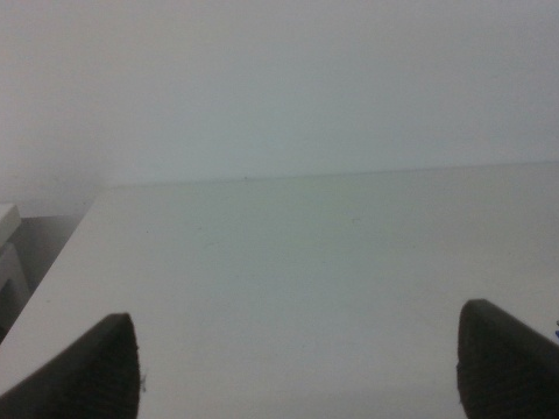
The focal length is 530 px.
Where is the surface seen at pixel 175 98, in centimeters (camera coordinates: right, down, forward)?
(-11.7, -12.5, 59.4)

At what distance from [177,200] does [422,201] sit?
0.27 metres

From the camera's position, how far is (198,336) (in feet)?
1.25

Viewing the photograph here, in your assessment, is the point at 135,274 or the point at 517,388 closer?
the point at 517,388

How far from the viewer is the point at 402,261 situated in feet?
1.49

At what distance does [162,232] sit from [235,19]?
0.23m

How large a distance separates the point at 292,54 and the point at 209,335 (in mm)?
329

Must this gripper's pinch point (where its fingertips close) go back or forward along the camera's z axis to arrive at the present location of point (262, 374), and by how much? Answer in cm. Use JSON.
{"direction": "forward", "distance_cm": 22.3}

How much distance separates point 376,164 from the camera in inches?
24.75

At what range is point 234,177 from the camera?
2.089 ft

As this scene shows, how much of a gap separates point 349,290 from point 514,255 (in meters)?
0.15

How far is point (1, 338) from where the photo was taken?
0.46 metres

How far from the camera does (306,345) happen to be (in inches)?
14.35

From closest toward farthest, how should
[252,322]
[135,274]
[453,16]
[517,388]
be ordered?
[517,388], [252,322], [135,274], [453,16]

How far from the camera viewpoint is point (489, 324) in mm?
102

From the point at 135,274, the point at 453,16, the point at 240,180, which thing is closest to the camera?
the point at 135,274

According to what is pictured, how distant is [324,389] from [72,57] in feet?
1.47

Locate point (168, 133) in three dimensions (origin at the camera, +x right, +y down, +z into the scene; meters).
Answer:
(-0.128, -0.088, 0.612)

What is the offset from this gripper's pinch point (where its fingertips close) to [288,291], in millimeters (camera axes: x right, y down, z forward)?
(1, 37, 304)

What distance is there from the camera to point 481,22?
0.56m

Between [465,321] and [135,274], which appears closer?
[465,321]

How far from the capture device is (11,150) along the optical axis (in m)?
0.62

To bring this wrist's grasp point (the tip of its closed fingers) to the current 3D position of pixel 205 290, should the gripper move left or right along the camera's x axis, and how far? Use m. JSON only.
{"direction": "left", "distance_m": 0.067}

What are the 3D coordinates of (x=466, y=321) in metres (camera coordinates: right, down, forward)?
(0.040, 0.024, 0.112)

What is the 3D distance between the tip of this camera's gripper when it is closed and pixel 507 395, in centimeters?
4.2

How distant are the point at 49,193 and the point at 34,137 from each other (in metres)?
0.07

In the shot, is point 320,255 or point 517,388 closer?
point 517,388
